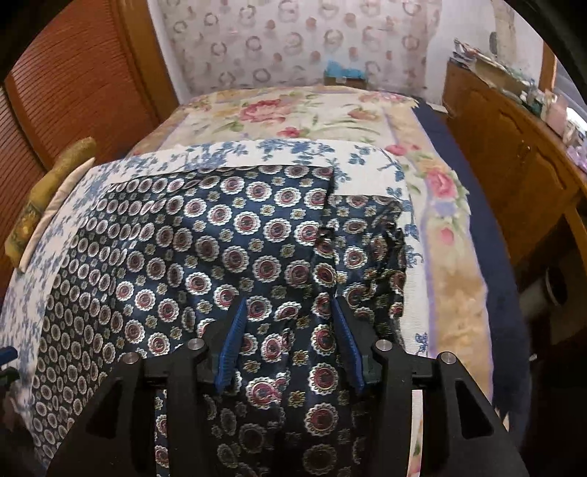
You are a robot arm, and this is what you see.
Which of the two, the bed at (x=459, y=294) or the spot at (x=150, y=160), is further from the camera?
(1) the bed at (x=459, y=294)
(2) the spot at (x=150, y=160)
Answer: 1
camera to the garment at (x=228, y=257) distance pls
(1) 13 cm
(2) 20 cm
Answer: 1
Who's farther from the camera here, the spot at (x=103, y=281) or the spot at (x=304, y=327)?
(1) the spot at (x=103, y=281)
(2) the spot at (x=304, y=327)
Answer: 1
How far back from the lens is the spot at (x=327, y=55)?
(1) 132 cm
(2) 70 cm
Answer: 1
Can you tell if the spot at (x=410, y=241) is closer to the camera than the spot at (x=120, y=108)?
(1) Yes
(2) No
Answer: 1
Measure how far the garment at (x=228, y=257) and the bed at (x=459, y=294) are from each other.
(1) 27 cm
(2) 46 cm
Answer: 2
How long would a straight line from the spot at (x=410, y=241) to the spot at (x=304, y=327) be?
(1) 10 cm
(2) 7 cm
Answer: 1
